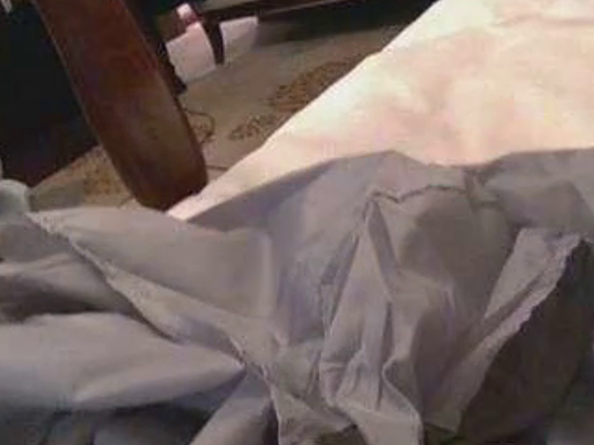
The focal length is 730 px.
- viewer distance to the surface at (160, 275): 37.0 cm
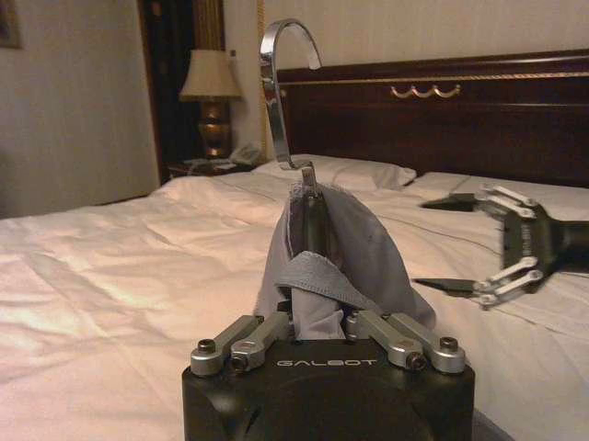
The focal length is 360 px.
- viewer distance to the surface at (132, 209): 148.5 cm
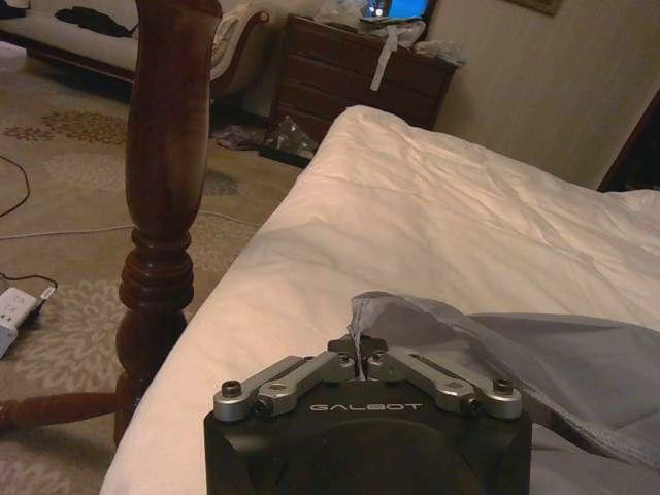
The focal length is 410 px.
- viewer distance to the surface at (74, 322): 108.5 cm
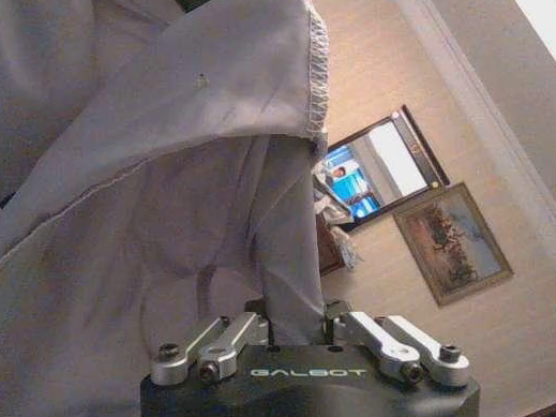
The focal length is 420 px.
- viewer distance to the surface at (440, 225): 342.3 cm
